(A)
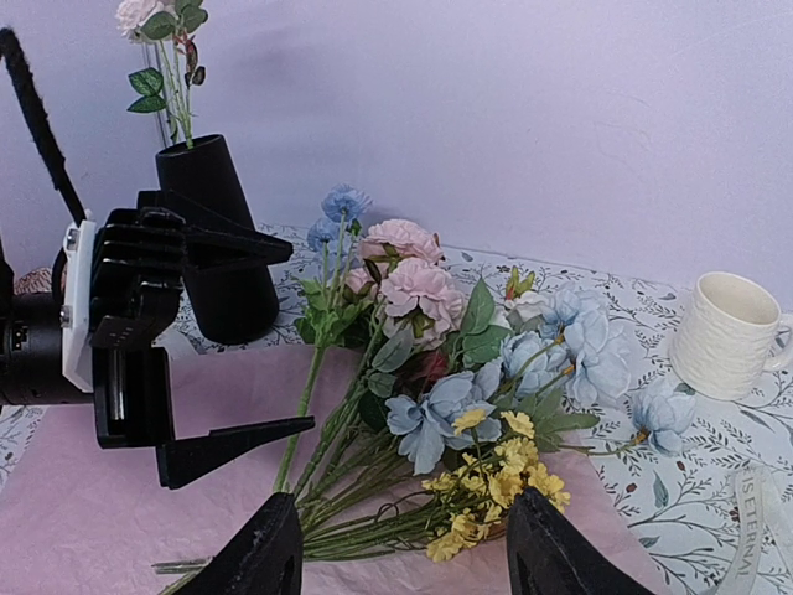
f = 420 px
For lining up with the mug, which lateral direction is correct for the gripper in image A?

right

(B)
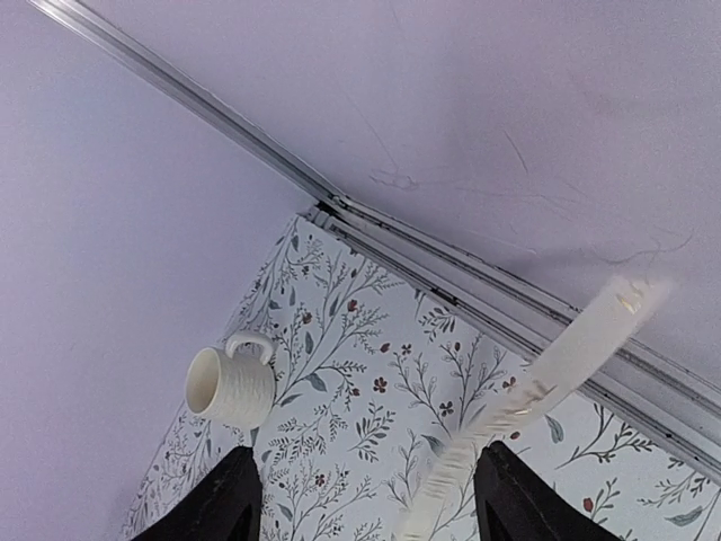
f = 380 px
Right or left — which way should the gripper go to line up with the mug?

left

